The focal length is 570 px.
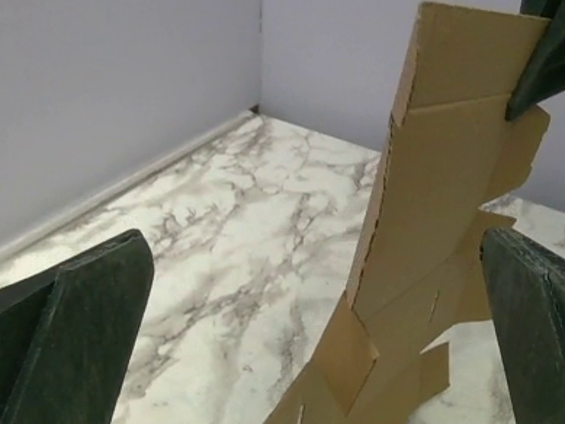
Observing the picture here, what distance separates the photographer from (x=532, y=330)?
0.11m

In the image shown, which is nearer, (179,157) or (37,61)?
(37,61)

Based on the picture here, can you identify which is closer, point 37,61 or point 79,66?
point 37,61

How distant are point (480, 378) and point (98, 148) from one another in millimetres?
517

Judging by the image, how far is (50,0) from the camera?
23.58 inches

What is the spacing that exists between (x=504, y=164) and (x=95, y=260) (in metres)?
0.33

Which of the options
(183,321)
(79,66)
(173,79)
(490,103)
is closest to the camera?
(490,103)

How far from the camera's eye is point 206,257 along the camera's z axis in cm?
64.8

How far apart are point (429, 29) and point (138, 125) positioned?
60.2 centimetres

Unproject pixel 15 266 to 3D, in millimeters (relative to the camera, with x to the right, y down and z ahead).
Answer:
(-275, 55, 624)

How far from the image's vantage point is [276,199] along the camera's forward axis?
2.464 ft

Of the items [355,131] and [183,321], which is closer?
[183,321]

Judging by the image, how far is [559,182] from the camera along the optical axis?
796 mm

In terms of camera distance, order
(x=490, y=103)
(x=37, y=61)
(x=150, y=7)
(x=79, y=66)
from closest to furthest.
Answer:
(x=490, y=103), (x=37, y=61), (x=79, y=66), (x=150, y=7)

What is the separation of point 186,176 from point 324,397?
53.3 centimetres

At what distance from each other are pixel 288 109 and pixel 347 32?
0.19 m

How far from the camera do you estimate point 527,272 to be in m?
0.11

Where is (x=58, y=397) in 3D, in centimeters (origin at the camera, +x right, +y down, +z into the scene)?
(-3.9, 3.2, 10.7)

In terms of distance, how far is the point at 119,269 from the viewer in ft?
0.44

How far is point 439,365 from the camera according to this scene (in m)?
0.47

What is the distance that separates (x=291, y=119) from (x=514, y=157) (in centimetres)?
64.8

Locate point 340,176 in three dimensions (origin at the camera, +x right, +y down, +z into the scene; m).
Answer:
(0.084, -0.051, 0.811)

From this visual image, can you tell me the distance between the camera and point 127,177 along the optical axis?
775 millimetres
